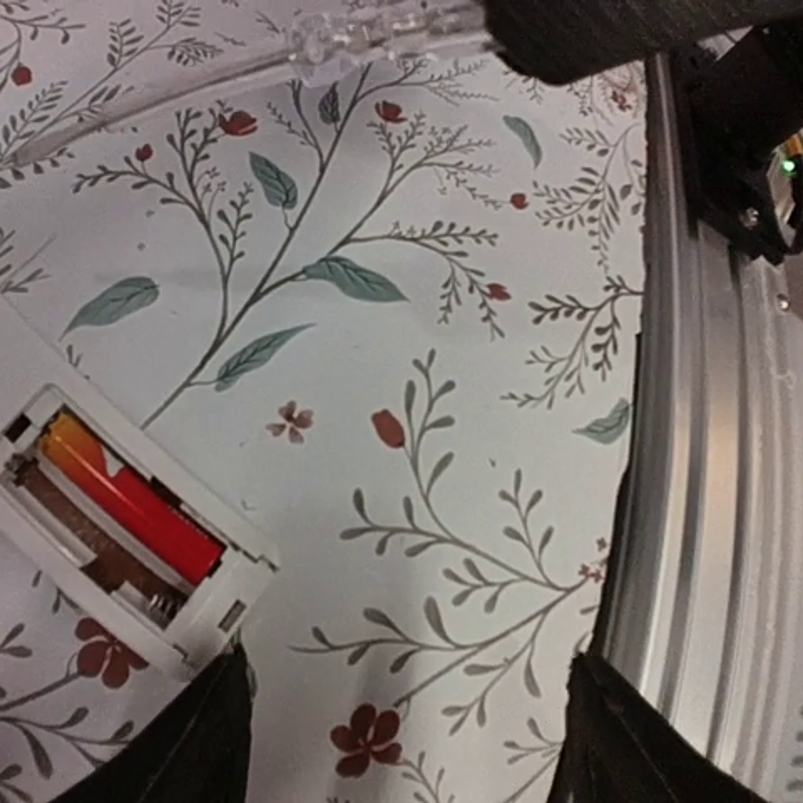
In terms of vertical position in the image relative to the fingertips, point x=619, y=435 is further up.
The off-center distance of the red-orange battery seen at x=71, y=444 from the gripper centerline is 67 mm to the left.
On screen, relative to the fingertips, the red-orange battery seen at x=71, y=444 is higher.
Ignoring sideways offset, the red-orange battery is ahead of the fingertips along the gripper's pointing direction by 23 mm.
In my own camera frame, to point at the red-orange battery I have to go up.
